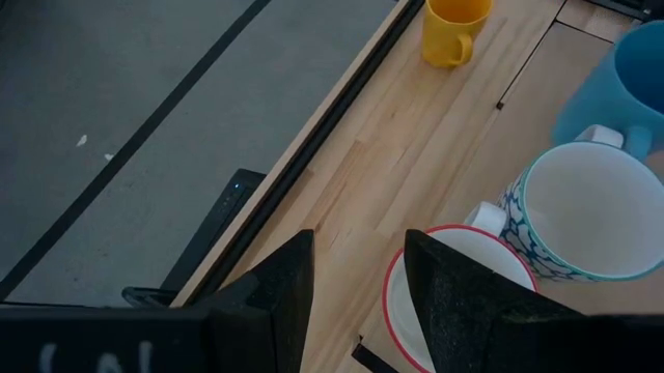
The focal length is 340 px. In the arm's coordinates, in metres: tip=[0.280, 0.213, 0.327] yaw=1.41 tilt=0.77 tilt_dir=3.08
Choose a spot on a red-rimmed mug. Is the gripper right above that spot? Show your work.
Red-rimmed mug: pixel (399, 300)
Where the gripper would land: (371, 314)
Offset right in the image ≈ 0.016 m
Offset up in the image ≈ -0.007 m (measured in the arm's xy plane; from this camera angle, the point appears above the landing spot)
Image right, in the arm's axes = (cos(yaw), sin(yaw)) = (cos(1.41), sin(1.41)) = (0.160, 0.987)
Image up, in the arm's axes = (-sin(yaw), cos(yaw)) = (-0.987, 0.160)
Move = offset right · image right + offset up · image up = 0.016 · (0.160, 0.987) + (-0.007) · (-0.987, 0.160) = (0.009, 0.015) m
Target = tip + move = (0.280, 0.213) + (0.009, 0.015) = (0.289, 0.228) m
Length of the move = √(0.009² + 0.015²) = 0.017 m
Lined up (within 0.02 m)? 0.017 < 0.02, so yes
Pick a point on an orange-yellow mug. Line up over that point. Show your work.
Orange-yellow mug: pixel (454, 25)
Where the gripper would land: (371, 314)
Offset right in the image ≈ 0.122 m
Offset up in the image ≈ 0.339 m
Image right, in the arm's axes = (cos(yaw), sin(yaw)) = (cos(1.41), sin(1.41)) = (0.160, 0.987)
Image up, in the arm's axes = (-sin(yaw), cos(yaw)) = (-0.987, 0.160)
Move = offset right · image right + offset up · image up = 0.122 · (0.160, 0.987) + 0.339 · (-0.987, 0.160) = (-0.315, 0.175) m
Target = tip + move = (0.280, 0.213) + (-0.315, 0.175) = (-0.035, 0.388) m
Length of the move = √((-0.315)² + 0.175²) = 0.360 m
Lined up already (within 0.02 m)? 0.360 ≥ 0.02, so no
